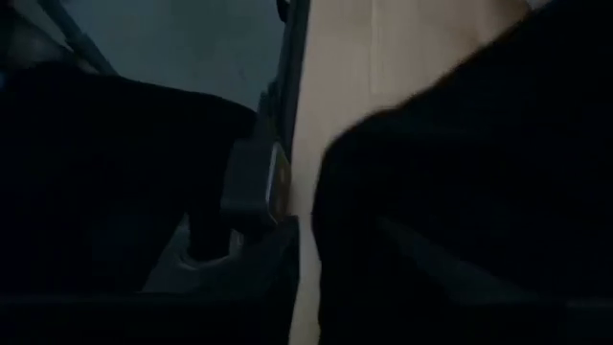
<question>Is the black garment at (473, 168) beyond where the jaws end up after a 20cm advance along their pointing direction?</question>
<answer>no</answer>
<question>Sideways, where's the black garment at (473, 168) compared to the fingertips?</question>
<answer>10.1cm right</answer>
